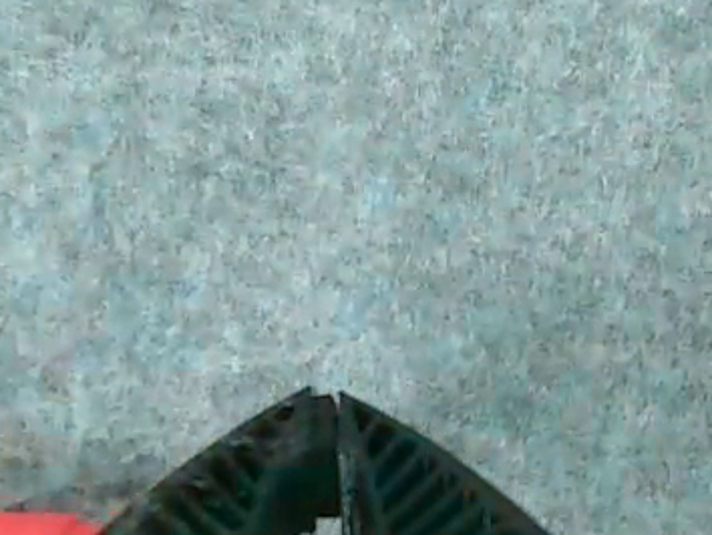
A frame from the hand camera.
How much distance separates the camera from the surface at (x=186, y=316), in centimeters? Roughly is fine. 17 cm, roughly.
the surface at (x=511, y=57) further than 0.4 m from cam no
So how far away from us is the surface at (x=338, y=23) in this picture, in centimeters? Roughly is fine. Maybe 18 cm.
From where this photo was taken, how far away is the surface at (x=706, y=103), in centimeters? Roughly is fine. That's 19 cm.
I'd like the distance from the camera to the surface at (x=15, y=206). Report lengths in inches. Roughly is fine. It's about 7 in away.
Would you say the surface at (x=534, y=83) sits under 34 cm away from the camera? yes
